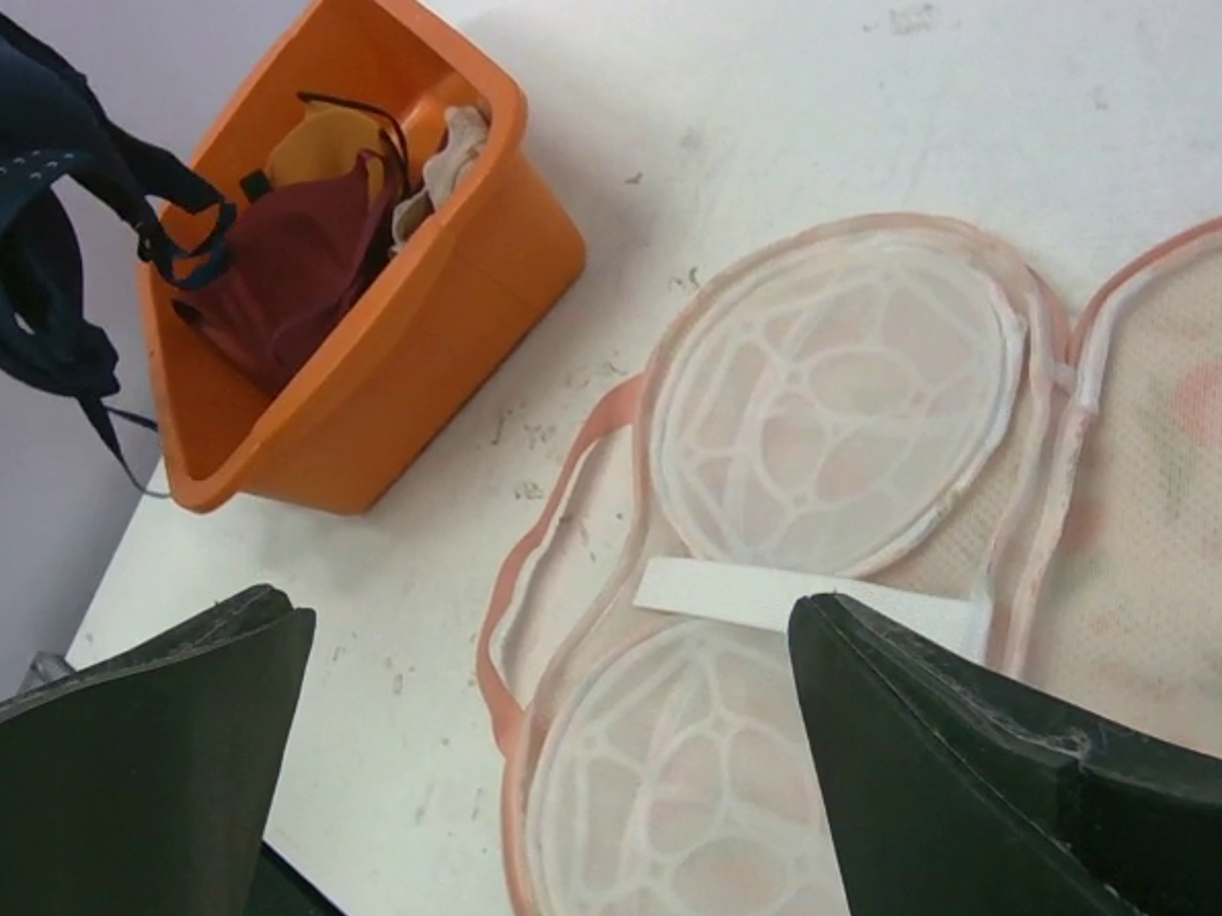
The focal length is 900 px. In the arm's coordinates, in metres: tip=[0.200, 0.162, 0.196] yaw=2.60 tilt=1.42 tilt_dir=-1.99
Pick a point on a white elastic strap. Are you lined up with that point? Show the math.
White elastic strap: pixel (711, 590)
Where the gripper would land if lowered straight down: (945, 778)
Offset right in the image ≈ -0.066 m
Offset up in the image ≈ 0.076 m
Image right, in the arm's axes = (cos(yaw), sin(yaw)) = (cos(2.60), sin(2.60)) = (-0.857, 0.516)
Image up, in the arm's axes = (-sin(yaw), cos(yaw)) = (-0.516, -0.857)
Move = offset right · image right + offset up · image up = -0.066 · (-0.857, 0.516) + 0.076 · (-0.516, -0.857) = (0.017, -0.099) m
Target = tip + move = (0.200, 0.162) + (0.017, -0.099) = (0.217, 0.063) m
Distance to move = √(0.017² + (-0.099)²) = 0.100 m
Lined up (within 0.02 m)? 0.100 ≥ 0.02, so no
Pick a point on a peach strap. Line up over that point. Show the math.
Peach strap: pixel (615, 411)
Where the gripper would land if lowered straight down: (945, 778)
Offset right in the image ≈ -0.119 m
Offset up in the image ≈ 0.188 m
Image right, in the arm's axes = (cos(yaw), sin(yaw)) = (cos(2.60), sin(2.60)) = (-0.857, 0.516)
Image up, in the arm's axes = (-sin(yaw), cos(yaw)) = (-0.516, -0.857)
Move = offset right · image right + offset up · image up = -0.119 · (-0.857, 0.516) + 0.188 · (-0.516, -0.857) = (0.005, -0.223) m
Target = tip + move = (0.200, 0.162) + (0.005, -0.223) = (0.205, -0.061) m
Distance to move = √(0.005² + (-0.223)²) = 0.223 m
Lined up before the move (within 0.02 m)? 0.223 ≥ 0.02, so no
